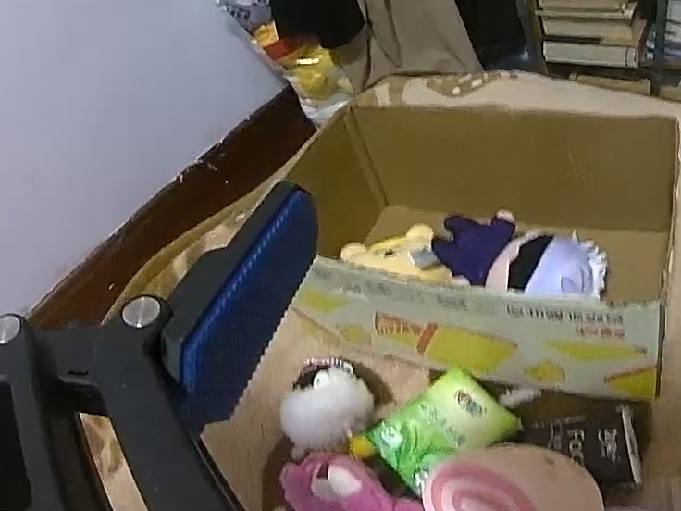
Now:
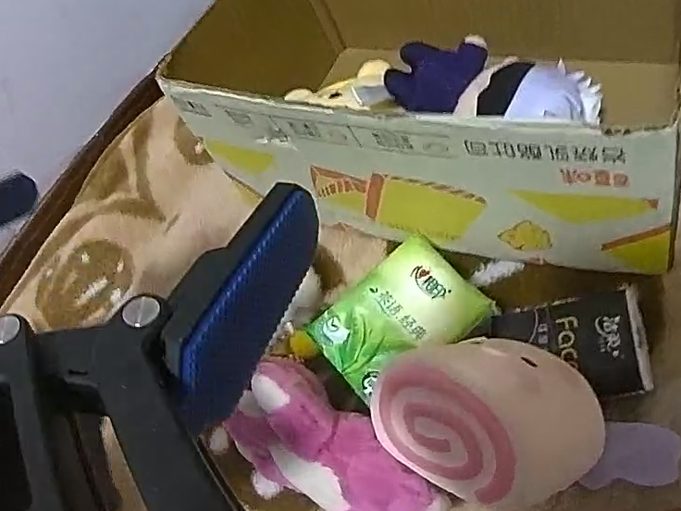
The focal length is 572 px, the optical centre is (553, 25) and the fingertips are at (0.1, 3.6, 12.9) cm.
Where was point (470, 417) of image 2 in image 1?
[505, 497]
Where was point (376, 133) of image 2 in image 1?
[439, 298]
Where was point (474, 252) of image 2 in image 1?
[502, 380]
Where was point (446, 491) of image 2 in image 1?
out of view
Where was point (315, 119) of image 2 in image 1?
[390, 283]
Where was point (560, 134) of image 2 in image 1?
[578, 306]
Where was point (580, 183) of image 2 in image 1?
[589, 336]
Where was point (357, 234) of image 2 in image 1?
[405, 363]
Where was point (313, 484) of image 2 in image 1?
out of view
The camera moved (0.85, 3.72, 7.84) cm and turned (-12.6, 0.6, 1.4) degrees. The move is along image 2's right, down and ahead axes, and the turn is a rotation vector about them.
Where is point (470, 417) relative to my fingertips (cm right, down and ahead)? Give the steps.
Match in image 1: (505, 497)
Lens distortion: too large to triangulate
Estimated depth ≈ 15.3 cm
Right of the camera ≈ -2.7 cm
Down from the camera ≈ 12.7 cm
Offset = (right, down, depth) - fingertips = (-2.7, 12.7, 15.3) - (0.1, 3.6, 12.9) = (-2.8, 9.1, 2.4) cm
Between the fingers? no
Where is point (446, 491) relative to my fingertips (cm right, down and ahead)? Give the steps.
Match in image 1: out of view, so can't triangulate
Estimated depth ≈ 16.2 cm
Right of the camera ≈ -4.1 cm
Down from the camera ≈ 17.8 cm
Offset = (right, down, depth) - fingertips = (-4.1, 17.8, 16.2) - (0.1, 3.6, 12.9) = (-4.2, 14.2, 3.3) cm
Between the fingers? no
